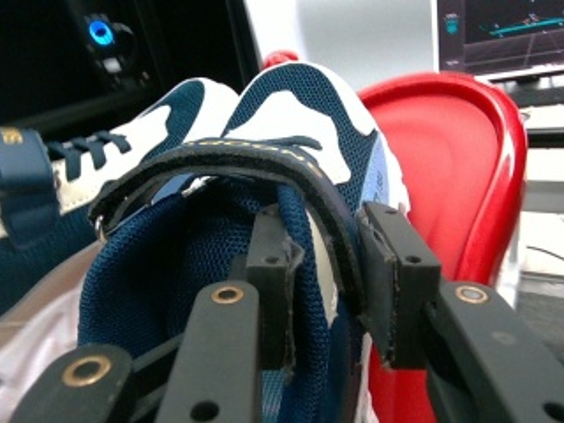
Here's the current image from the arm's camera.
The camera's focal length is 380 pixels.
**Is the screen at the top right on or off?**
On

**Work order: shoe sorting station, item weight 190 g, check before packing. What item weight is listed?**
The listed item weight is 190 g.

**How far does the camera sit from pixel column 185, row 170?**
9.9 cm

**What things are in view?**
Blue and white shoes, a shiny red object, black gripper jaws and part of a screen are in view.

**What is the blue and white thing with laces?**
It is a sneaker.

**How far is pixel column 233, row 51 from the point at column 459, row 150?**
150.5 cm

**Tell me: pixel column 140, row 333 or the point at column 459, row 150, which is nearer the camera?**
pixel column 140, row 333

